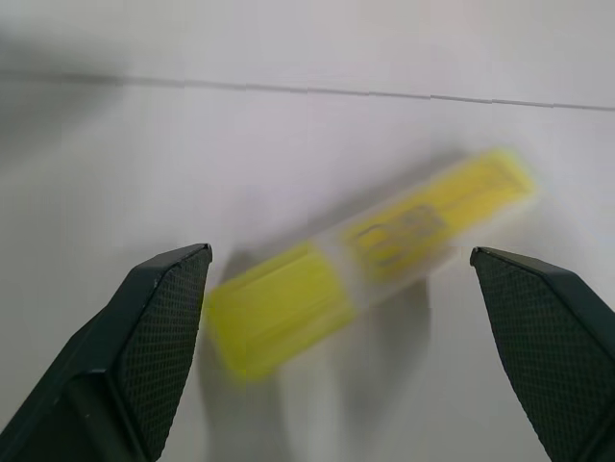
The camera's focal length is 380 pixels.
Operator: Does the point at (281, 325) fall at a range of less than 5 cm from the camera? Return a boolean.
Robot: False
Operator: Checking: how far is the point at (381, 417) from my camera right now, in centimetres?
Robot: About 9.8 cm
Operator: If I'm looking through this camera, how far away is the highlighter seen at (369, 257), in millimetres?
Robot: About 107 mm
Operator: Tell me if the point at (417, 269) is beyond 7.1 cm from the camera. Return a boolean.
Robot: True
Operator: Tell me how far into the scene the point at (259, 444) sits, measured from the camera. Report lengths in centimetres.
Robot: About 9.4 cm
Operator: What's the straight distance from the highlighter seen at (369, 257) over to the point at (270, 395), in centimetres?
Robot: About 4.6 cm
